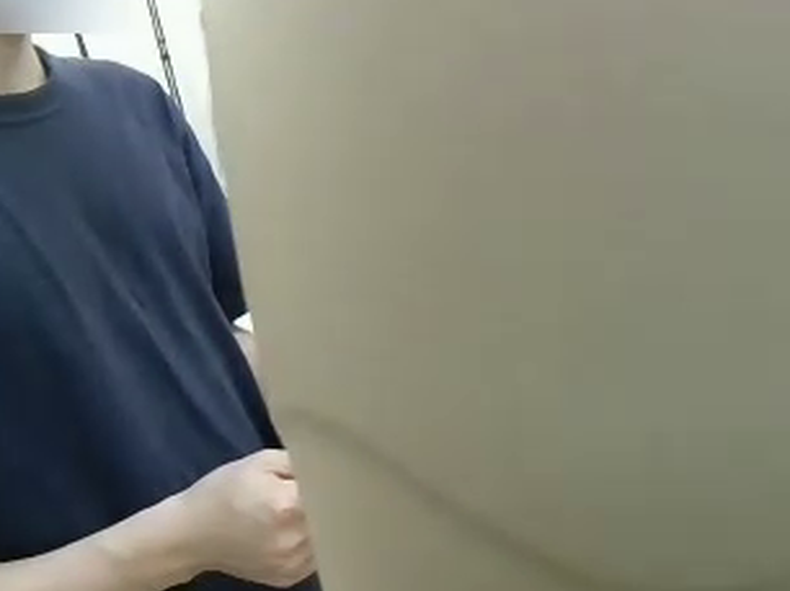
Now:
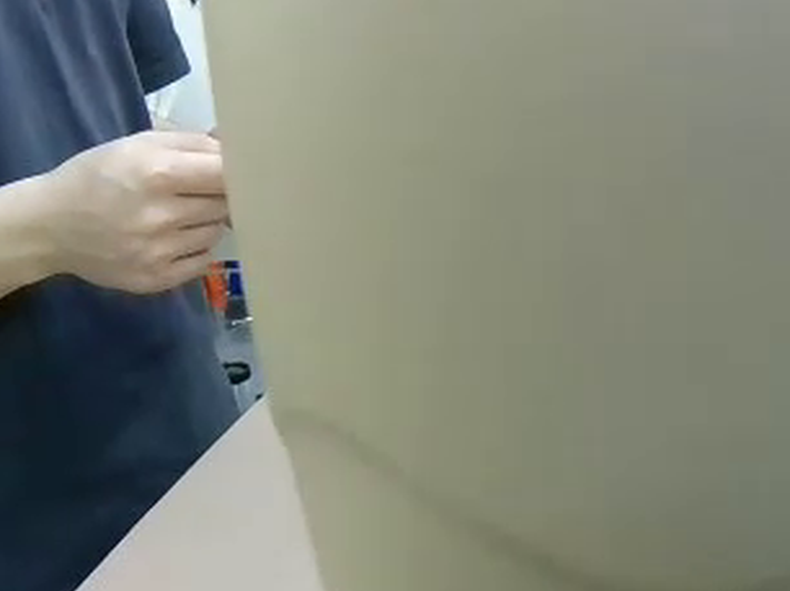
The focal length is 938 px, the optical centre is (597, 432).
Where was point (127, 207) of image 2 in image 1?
[262, 533]
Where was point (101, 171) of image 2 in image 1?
[234, 503]
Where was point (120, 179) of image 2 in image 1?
[252, 510]
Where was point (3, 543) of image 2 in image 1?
out of view
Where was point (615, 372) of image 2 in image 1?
out of view
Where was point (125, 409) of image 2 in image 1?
out of view
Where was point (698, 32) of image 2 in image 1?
out of view
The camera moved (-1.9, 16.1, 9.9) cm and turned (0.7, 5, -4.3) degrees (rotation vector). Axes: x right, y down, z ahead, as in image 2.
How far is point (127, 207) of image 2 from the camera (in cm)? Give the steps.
Match in image 1: (262, 533)
Lens distortion: too large to triangulate
Depth by eye ≈ 42.3 cm
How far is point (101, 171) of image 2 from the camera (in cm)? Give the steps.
Match in image 1: (234, 503)
Lens distortion: too large to triangulate
Depth by eye ≈ 41.7 cm
